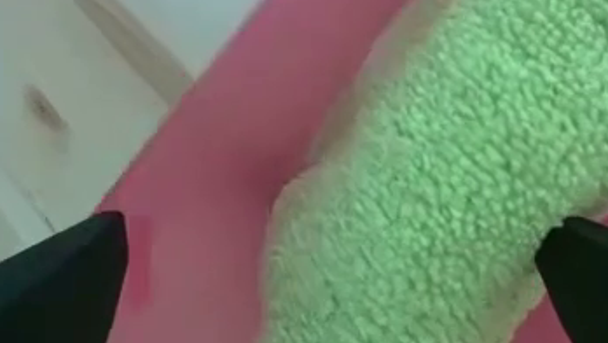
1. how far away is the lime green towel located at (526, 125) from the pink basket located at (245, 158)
around 9.2 centimeters
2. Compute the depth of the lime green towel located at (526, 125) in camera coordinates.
around 10.0 centimeters
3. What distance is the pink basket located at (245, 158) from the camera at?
around 17.3 centimeters
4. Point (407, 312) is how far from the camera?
around 10.6 centimeters
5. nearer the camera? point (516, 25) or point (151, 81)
point (516, 25)
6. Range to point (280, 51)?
around 16.6 centimeters
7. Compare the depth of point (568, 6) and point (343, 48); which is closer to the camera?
point (568, 6)
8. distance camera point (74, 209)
around 19.3 centimeters
